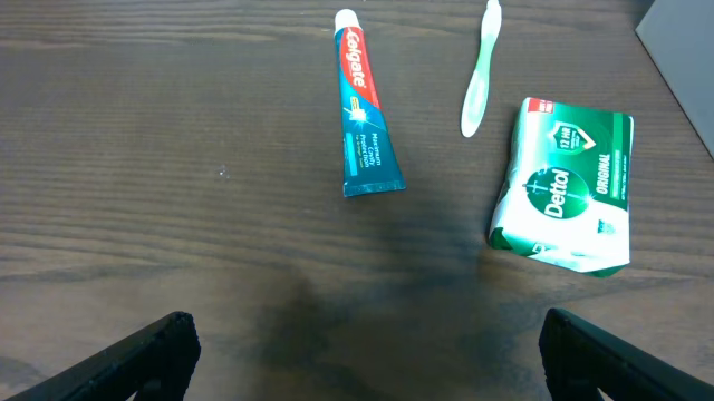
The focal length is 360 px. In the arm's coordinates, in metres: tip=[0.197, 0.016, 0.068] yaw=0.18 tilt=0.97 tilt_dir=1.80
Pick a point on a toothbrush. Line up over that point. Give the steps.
Toothbrush: at (476, 94)
Going straight down, the gripper lands at: (368, 361)
Error right in the image ≈ 0.068 m
Error up in the image ≈ 0.154 m
Image right, in the arm's axes = (cos(yaw), sin(yaw)) = (cos(0.18), sin(0.18)) = (0.984, 0.179)
Image up, in the arm's axes = (-sin(yaw), cos(yaw)) = (-0.179, 0.984)
Move = error right × image right + error up × image up = 0.068 × (0.984, 0.179) + 0.154 × (-0.179, 0.984) = (0.039, 0.164) m
New position = tip + move = (0.197, 0.016) + (0.039, 0.164) = (0.236, 0.180) m
Distance to move = √(0.039² + 0.164²) = 0.169 m
Already lined up (within 0.02 m)? 0.169 ≥ 0.02, so no
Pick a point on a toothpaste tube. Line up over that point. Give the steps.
Toothpaste tube: at (373, 174)
Going straight down, the gripper lands at: (368, 361)
Error right in the image ≈ 0.002 m
Error up in the image ≈ 0.095 m
Image right, in the arm's axes = (cos(yaw), sin(yaw)) = (cos(0.18), sin(0.18)) = (0.984, 0.179)
Image up, in the arm's axes = (-sin(yaw), cos(yaw)) = (-0.179, 0.984)
Move = error right × image right + error up × image up = 0.002 × (0.984, 0.179) + 0.095 × (-0.179, 0.984) = (-0.015, 0.094) m
New position = tip + move = (0.197, 0.016) + (-0.015, 0.094) = (0.182, 0.110) m
Distance to move = √((-0.015)² + 0.094²) = 0.095 m
Already lined up (within 0.02 m)? 0.095 ≥ 0.02, so no
